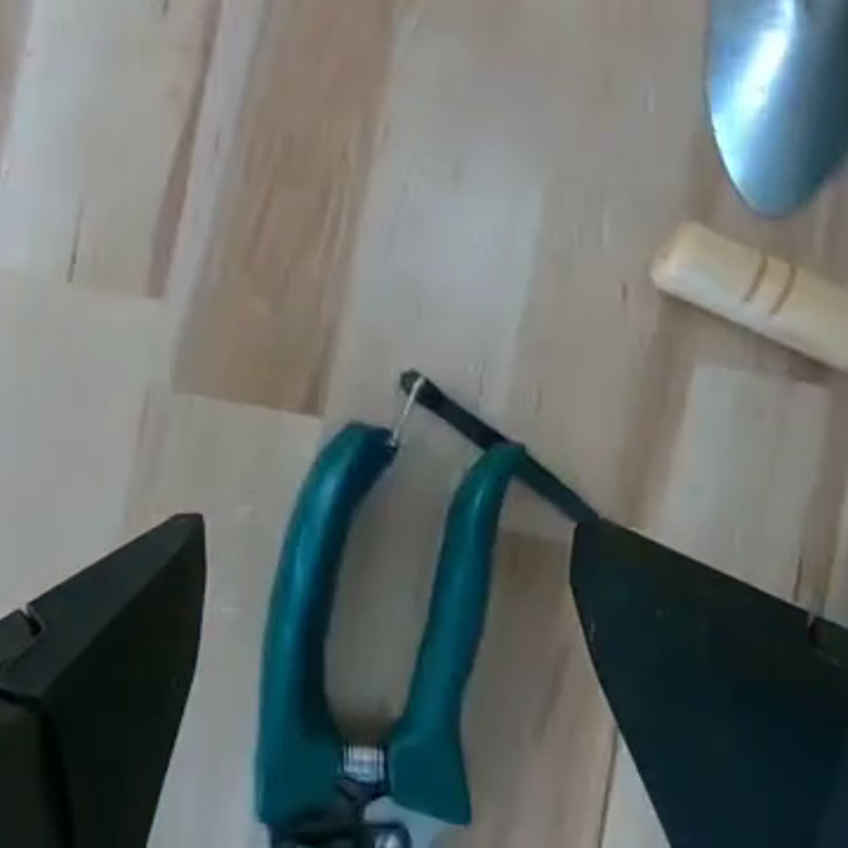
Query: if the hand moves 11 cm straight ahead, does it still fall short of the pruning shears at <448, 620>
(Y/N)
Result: N.
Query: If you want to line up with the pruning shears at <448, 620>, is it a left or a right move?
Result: It's right for the pruning shears at <448, 620>.
